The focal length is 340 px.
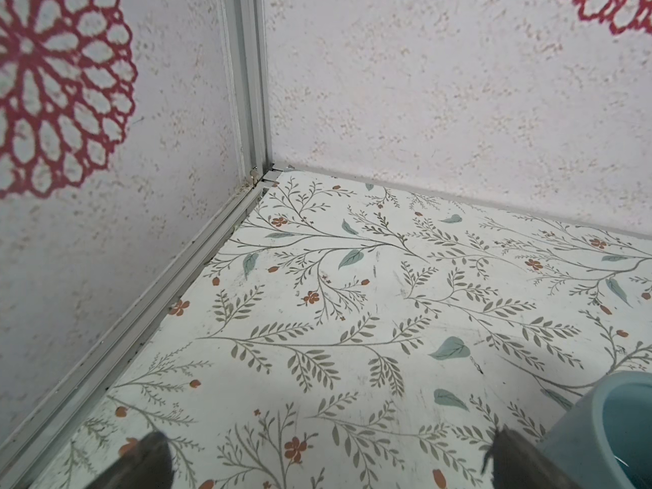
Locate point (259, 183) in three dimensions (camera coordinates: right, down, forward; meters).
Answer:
(-0.087, -0.074, 0.452)

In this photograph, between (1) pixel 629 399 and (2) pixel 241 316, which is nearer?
(1) pixel 629 399

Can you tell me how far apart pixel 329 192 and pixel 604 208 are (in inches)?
13.45

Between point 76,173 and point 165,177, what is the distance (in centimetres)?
9.5

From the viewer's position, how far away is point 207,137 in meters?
0.408

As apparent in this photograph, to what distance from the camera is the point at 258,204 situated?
0.397m

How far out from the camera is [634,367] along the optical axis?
0.809 ft

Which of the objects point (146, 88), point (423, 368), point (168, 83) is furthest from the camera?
point (168, 83)

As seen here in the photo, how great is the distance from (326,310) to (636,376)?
0.195 meters

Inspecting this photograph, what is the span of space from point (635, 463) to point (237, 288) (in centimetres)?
28.5

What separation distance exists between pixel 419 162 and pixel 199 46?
281 millimetres

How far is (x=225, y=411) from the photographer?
21.8cm

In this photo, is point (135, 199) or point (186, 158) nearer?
point (135, 199)

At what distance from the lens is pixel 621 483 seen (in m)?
0.124

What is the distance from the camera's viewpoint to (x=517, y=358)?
0.250 meters

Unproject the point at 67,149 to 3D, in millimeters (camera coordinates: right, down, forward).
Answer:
(-186, -64, 254)

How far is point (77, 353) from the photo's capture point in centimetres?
29.2

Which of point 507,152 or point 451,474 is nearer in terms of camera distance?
point 451,474

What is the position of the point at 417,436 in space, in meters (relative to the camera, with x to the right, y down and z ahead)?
(0.057, 0.113, 0.207)

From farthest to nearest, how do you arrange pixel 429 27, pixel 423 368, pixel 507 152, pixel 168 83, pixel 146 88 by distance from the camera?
1. pixel 507 152
2. pixel 429 27
3. pixel 168 83
4. pixel 146 88
5. pixel 423 368

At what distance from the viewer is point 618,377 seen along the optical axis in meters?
0.156

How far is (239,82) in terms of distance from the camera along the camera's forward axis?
1.407ft

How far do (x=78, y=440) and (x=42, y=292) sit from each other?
0.111 metres
